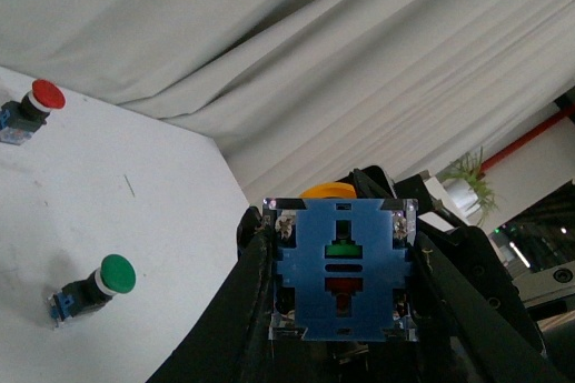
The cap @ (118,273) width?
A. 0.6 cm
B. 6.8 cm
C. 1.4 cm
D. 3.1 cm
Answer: D
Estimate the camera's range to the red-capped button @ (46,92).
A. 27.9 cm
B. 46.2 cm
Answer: B
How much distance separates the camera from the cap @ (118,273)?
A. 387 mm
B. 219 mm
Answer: A
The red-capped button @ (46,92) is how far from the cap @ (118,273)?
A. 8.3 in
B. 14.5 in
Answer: A
